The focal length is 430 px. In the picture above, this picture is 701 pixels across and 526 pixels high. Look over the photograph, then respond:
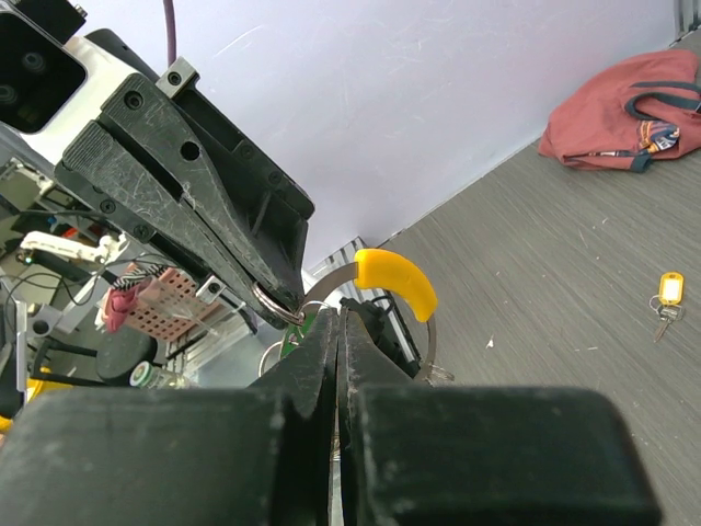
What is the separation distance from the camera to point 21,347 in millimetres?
551

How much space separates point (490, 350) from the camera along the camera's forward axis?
0.599m

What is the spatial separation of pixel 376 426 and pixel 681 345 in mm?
578

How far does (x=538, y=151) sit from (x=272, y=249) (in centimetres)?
73.2

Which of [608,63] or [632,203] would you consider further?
[608,63]

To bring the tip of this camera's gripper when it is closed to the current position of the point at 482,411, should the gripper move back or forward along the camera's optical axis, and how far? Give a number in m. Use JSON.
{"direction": "back", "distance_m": 0.116}

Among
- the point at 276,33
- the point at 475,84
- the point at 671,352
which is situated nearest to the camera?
the point at 671,352

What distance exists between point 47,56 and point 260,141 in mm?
588

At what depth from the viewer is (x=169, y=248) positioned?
0.217m

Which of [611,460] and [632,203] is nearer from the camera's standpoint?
[611,460]

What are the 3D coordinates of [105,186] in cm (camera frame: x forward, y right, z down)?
(17.7, -9.9, -3.4)

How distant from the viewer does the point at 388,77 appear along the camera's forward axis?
72.8 centimetres

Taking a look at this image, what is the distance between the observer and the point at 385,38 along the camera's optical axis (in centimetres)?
69.0

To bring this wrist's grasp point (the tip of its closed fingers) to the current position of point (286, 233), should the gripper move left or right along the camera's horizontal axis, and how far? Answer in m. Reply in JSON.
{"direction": "left", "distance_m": 0.026}

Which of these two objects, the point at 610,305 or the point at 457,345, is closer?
the point at 610,305

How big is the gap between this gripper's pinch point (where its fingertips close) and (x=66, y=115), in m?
0.156

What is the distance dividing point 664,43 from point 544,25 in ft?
0.850

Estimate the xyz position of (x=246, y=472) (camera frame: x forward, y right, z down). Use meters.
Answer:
(0.032, -0.007, 0.015)

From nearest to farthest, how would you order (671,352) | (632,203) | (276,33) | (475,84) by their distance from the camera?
(671,352)
(632,203)
(276,33)
(475,84)

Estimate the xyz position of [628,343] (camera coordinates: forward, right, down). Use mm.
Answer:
(504, 336, 90)

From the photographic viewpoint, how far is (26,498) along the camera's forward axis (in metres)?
0.030

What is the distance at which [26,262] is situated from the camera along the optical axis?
3.963 ft

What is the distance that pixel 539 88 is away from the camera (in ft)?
2.607

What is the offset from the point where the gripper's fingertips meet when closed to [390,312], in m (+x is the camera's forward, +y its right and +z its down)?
(0.588, 0.081, 0.059)

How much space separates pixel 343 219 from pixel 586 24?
0.553m

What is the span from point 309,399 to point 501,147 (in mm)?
882

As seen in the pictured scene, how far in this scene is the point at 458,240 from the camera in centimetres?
75.6
